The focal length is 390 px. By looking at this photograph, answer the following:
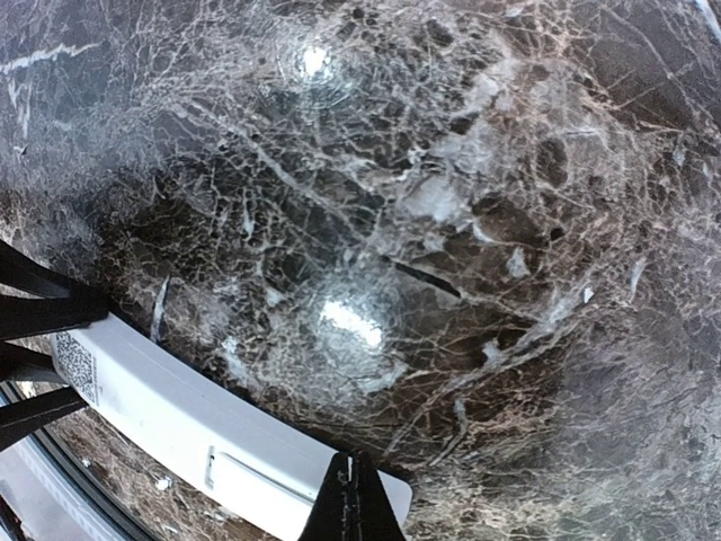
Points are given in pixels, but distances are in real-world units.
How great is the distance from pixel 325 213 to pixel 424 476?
8.3 centimetres

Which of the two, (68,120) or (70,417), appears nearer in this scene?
(68,120)

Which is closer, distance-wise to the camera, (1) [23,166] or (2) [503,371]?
(2) [503,371]

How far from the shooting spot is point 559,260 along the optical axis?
0.080m

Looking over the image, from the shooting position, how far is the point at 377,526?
0.060 meters

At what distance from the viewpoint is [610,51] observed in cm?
6.4

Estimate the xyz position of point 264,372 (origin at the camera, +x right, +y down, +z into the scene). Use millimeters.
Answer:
(-27, 31, 115)

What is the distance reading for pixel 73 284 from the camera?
12.4cm

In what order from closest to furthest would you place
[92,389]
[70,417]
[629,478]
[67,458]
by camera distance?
[629,478] → [92,389] → [70,417] → [67,458]

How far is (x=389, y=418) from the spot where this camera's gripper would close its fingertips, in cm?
1.8

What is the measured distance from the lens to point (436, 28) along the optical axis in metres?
0.076

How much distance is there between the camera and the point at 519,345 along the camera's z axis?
88mm

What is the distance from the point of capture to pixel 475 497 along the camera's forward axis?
0.336 ft

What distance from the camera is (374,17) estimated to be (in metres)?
0.080

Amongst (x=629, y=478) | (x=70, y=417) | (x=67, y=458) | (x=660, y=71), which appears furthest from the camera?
(x=67, y=458)

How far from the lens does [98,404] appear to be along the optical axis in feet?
0.393

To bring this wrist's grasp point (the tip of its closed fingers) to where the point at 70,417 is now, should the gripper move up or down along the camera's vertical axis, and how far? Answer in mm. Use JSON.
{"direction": "down", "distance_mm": 35}

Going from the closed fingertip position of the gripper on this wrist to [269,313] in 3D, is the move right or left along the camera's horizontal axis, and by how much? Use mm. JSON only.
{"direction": "left", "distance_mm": 23}

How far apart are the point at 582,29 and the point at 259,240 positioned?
9.9 cm

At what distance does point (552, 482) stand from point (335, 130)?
0.385 ft

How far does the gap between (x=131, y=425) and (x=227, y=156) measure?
9.8 cm

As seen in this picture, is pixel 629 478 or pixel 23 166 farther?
pixel 23 166

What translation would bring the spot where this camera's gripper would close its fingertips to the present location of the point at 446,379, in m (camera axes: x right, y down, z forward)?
(0.025, -0.024, 0.003)

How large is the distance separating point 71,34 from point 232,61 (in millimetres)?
96

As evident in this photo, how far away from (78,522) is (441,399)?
35.2cm

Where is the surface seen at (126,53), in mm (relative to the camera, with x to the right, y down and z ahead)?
(-78, -76, 105)

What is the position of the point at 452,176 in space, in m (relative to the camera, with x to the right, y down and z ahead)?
(0.023, -0.022, 0.084)
